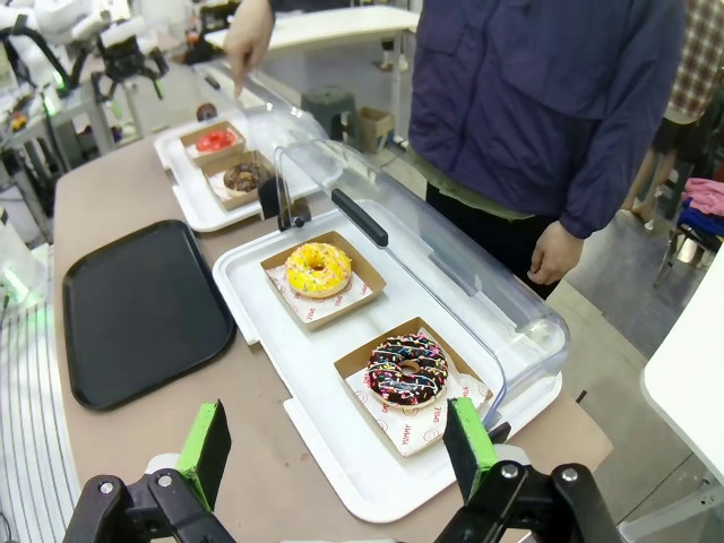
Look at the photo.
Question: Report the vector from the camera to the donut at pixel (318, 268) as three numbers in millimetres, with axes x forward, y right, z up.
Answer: (590, -64, 16)

